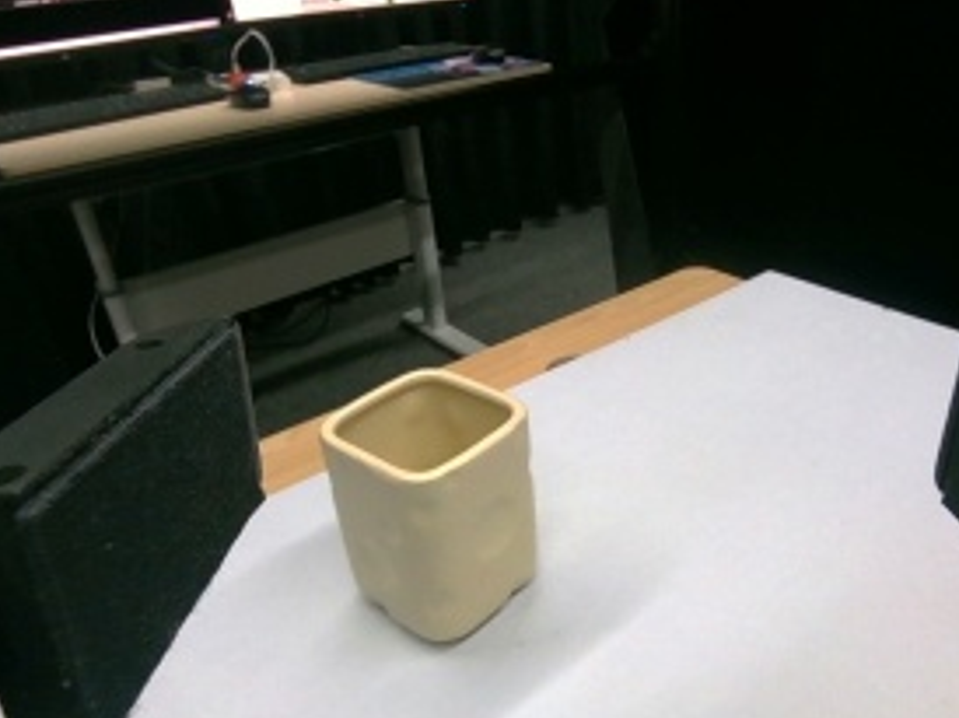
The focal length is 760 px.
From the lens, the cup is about 41.5 centimeters away.
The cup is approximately 9.7 centimeters in width.
